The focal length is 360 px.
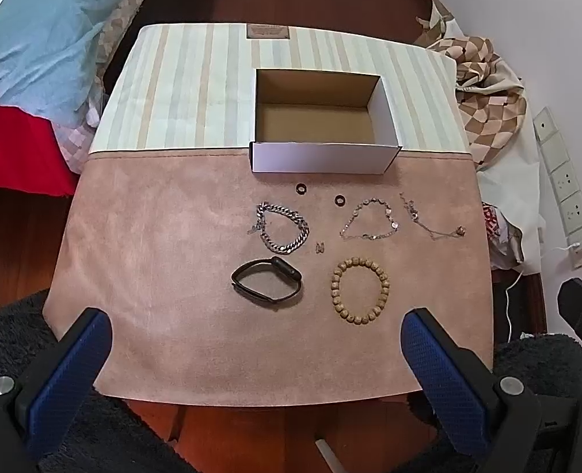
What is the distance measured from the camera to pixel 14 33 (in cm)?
33.2

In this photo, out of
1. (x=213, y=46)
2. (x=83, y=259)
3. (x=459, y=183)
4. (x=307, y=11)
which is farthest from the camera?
(x=307, y=11)

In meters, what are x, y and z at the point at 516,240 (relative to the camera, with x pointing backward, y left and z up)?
(-0.751, -0.562, -0.021)

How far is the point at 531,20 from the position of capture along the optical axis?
72.1 cm

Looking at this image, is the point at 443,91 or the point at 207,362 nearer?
the point at 207,362

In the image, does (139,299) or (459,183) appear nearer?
(139,299)

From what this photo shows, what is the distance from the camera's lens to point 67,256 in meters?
0.379

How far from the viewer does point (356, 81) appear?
0.446 m

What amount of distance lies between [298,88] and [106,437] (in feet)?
1.649

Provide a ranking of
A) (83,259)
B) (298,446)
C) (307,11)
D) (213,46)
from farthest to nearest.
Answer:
(307,11) > (298,446) > (213,46) > (83,259)

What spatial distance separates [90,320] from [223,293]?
11.86 inches

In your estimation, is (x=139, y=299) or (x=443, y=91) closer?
(x=139, y=299)

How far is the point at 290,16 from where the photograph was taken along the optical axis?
47.01 inches

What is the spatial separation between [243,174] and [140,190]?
13.6 centimetres

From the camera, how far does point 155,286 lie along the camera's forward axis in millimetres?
384

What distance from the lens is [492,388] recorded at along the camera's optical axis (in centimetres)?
7.3

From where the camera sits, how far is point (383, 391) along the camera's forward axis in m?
0.375

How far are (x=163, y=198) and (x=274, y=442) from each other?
0.630 meters

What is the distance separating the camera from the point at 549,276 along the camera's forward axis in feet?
2.618

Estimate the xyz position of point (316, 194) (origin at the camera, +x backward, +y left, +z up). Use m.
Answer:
(-0.445, -0.033, 0.053)

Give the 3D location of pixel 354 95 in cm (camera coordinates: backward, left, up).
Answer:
(-47.2, -9.4, 20.0)

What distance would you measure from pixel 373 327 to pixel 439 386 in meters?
0.320

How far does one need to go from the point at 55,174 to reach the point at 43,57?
0.284 meters
